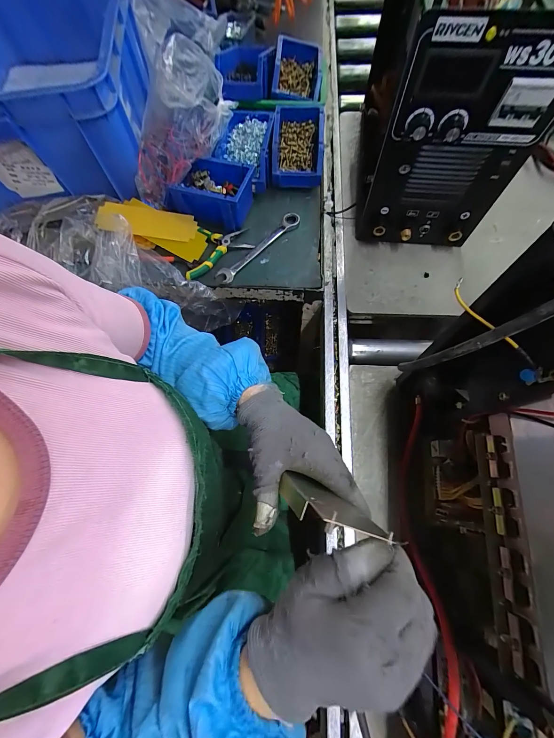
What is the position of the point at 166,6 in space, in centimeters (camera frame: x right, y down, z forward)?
(-20.7, -67.9, 53.4)

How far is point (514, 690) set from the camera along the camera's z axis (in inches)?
8.34

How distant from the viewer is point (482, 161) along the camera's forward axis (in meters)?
0.42

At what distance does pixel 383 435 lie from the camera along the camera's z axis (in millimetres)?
436

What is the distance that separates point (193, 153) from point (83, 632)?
67.2 cm

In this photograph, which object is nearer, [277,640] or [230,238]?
[277,640]

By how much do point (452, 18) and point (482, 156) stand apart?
0.17 meters

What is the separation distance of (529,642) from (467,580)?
10.8 cm

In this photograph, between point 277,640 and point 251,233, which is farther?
point 251,233

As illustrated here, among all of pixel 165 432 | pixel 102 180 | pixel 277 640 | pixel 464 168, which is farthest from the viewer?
pixel 102 180

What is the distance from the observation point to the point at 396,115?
382 millimetres

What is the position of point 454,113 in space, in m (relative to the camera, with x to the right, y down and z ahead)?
(0.228, -0.329, 0.368)

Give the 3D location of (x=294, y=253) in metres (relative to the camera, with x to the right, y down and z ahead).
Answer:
(0.034, -0.223, 0.550)

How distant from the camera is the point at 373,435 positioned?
0.43 meters

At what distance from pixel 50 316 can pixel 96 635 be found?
0.20 meters

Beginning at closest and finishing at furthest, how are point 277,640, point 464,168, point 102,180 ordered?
point 277,640 → point 464,168 → point 102,180

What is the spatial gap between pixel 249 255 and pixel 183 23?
0.46 metres

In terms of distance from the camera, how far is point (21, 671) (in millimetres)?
144

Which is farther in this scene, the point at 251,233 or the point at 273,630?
the point at 251,233

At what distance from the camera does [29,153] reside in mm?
492

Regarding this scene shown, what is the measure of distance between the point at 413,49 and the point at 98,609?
60.1 centimetres

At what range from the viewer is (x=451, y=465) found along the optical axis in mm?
360

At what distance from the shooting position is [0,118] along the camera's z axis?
1.403 ft
